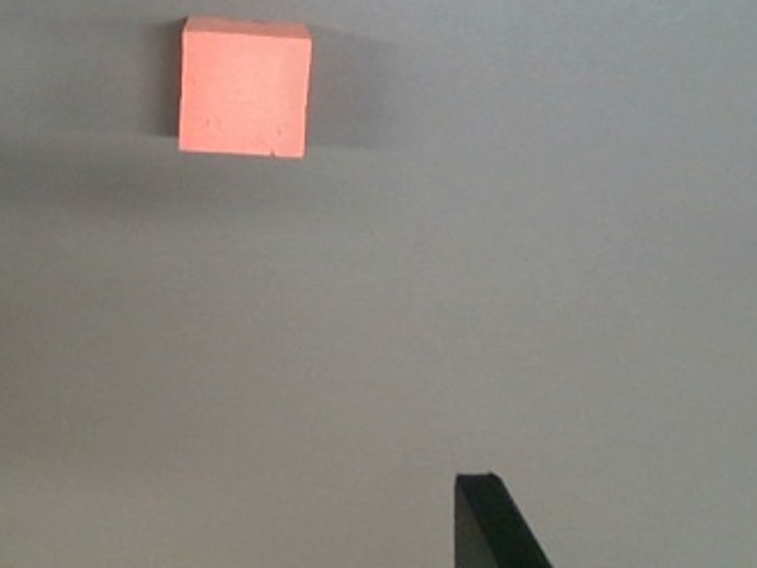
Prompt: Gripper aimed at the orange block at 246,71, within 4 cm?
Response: no

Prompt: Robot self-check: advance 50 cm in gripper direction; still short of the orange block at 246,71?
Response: no

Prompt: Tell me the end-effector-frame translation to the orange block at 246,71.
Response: 0.9 cm to the right / 7.7 cm up / 27.2 cm forward

